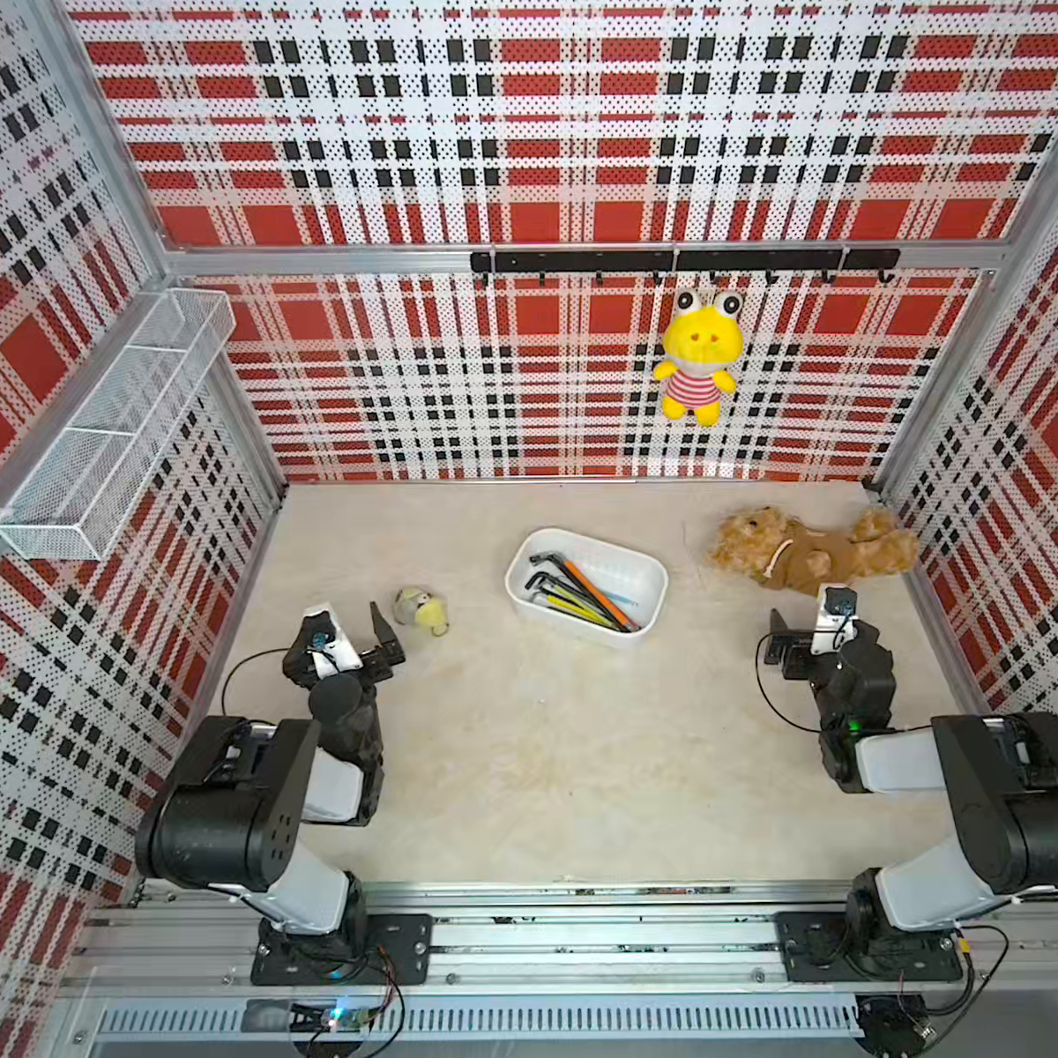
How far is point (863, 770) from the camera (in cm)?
68.2
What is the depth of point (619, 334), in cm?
105.1
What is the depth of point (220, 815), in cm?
46.1
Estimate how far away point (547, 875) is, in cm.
81.0
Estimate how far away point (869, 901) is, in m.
0.67
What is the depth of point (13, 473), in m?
0.65
